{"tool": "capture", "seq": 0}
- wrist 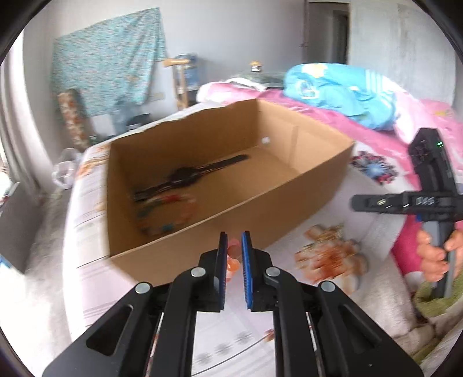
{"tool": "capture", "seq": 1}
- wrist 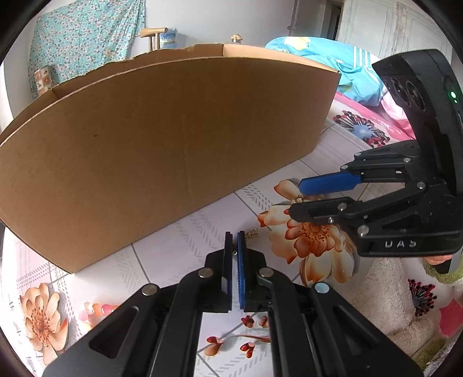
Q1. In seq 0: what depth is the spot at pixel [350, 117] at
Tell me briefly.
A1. 0.491m or so.

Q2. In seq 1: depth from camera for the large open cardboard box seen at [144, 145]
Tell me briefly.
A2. It's about 0.073m away.

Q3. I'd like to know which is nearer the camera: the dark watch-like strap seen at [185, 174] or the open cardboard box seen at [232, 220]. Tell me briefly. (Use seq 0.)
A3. The open cardboard box is nearer the lens.

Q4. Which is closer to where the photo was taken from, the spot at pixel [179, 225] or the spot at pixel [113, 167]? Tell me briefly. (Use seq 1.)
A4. The spot at pixel [113, 167].

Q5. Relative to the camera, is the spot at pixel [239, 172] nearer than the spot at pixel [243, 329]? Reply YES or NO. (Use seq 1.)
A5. NO

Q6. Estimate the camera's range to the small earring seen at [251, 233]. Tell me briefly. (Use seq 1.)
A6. Close to 0.136m.

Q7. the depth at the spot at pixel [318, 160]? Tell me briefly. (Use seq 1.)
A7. That's 0.207m.

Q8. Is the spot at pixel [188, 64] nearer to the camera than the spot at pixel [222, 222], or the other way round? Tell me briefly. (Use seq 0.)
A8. The spot at pixel [222, 222].

